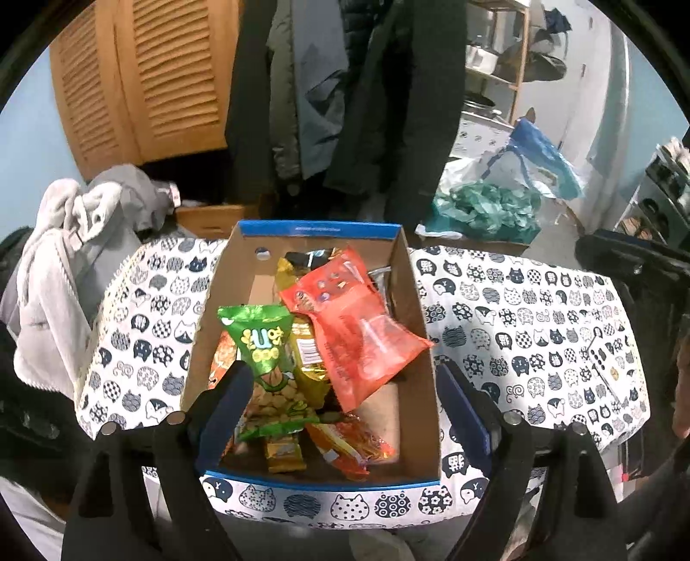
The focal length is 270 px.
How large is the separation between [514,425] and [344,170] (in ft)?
2.094

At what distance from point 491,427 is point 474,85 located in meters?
1.169

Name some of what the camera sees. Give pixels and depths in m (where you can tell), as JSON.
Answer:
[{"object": "cat-print cloth", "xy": [539, 311], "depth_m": 0.408}, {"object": "red-orange bag", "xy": [358, 324], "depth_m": 0.237}, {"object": "green bag", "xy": [265, 345], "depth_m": 0.223}, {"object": "louvred wooden door", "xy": [142, 78]}]

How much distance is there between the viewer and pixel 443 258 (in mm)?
438

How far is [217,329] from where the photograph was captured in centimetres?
27.1

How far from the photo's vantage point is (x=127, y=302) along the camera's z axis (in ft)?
1.168

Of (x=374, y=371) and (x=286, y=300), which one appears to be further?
(x=286, y=300)

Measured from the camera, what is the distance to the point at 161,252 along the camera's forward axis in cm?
43.0

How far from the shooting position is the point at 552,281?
1.427 ft

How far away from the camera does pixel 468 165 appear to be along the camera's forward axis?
2.043 ft

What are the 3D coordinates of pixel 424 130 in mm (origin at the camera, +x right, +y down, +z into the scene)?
(158, -311, 429)

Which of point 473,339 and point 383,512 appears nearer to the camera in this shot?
point 383,512

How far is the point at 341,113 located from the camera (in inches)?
20.66

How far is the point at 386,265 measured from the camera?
0.401m

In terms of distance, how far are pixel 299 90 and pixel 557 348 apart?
709 millimetres

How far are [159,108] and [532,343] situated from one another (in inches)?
40.37

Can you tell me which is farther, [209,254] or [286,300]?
[209,254]

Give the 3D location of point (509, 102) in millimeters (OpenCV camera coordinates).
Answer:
(592, -669, 618)
